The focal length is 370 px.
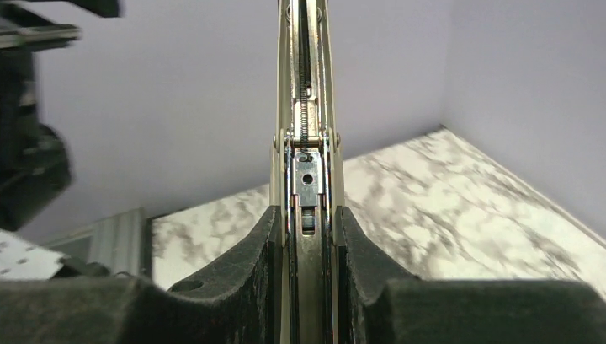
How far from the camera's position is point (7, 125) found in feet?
0.962

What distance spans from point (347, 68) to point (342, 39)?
0.210 ft

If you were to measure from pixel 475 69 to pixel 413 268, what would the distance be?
452 millimetres

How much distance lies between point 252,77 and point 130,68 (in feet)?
0.686

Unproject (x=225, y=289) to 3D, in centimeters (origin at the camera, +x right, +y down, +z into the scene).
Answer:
(-1.4, 2.2, 6.9)

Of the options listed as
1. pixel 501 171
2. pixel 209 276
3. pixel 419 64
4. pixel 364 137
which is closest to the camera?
pixel 209 276

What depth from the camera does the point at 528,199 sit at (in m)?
0.663

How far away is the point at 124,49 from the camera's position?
2.031ft

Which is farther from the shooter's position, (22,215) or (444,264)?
(444,264)

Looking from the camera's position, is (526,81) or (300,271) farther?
(526,81)

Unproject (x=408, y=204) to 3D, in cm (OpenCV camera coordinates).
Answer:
(20.5, 6.3, 69.6)

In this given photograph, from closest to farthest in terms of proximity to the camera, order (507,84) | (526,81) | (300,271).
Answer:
(300,271), (526,81), (507,84)

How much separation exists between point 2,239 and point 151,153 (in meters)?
0.313

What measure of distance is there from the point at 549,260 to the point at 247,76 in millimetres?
613

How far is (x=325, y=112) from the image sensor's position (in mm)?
147

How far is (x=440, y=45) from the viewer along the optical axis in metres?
0.806

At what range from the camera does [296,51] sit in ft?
0.515

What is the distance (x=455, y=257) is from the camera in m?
0.584

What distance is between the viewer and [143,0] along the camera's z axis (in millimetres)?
589

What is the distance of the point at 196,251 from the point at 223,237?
0.053 meters

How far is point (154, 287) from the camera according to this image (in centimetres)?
3.6

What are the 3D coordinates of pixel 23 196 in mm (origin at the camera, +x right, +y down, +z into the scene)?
(-238, 20, 324)
